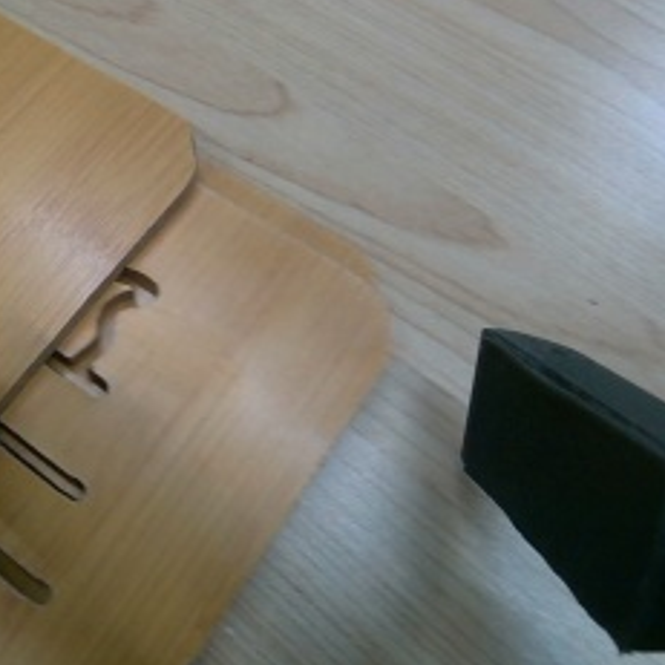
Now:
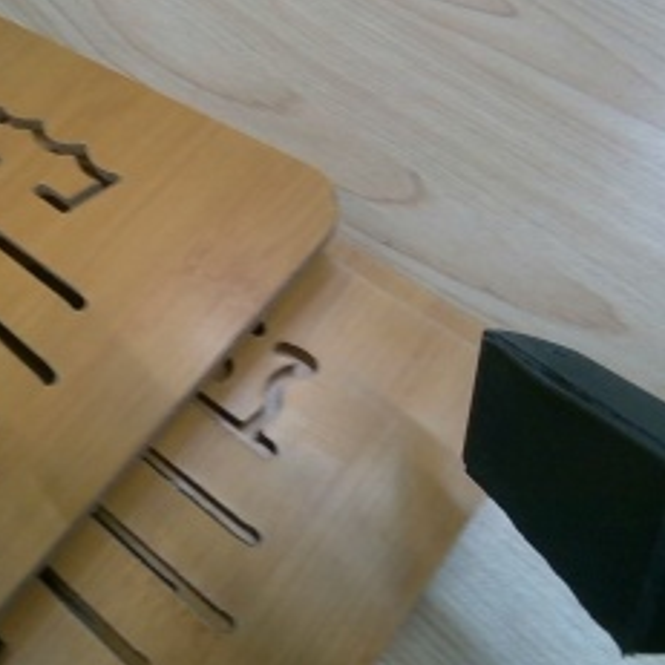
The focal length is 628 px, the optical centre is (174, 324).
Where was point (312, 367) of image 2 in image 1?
[153, 292]
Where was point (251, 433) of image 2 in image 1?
[81, 371]
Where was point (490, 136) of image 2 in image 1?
[363, 43]
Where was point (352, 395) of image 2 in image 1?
[197, 323]
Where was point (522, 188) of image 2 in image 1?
[396, 96]
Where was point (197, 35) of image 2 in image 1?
out of view
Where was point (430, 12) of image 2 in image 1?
out of view
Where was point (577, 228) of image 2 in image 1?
[453, 138]
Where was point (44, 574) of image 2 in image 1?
out of view
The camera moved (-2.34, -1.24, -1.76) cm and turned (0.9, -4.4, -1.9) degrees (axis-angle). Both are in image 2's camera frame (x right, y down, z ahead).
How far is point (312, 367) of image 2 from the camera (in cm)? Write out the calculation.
Same point in image 1: (153, 292)
Lens distortion: small
Corrected for the turn = (153, 292) rotated by (-0.9, 4.4, 1.9) degrees = (202, 302)
Parallax in x = 202 - 312 = -110 px
Pixels from centre = 202 - 174 = 28 px
Depth = (focal length * move right - pixels from centre * move ahead) / parallax = (628 * (-2.34) - 28 * (-1.76)) / (-110) = (-1469.52 - (-49.28)) / (-110) = -1420.24 / (-110) = 12.9 cm
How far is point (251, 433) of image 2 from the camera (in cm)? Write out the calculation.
Same point in image 1: (81, 371)
Lens distortion: small
Corrected for the turn = (81, 371) rotated by (-0.9, 4.4, 1.9) degrees = (128, 378)
Parallax in x = 128 - 251 = -123 px
Pixels from centre = 128 - 174 = -46 px
Depth = (focal length * move right - pixels from centre * move ahead) / parallax = (628 * (-2.34) - (-46) * (-1.76)) / (-123) = (-1469.52 - 80.96) / (-123) = -1550.48 / (-123) = 12.6 cm
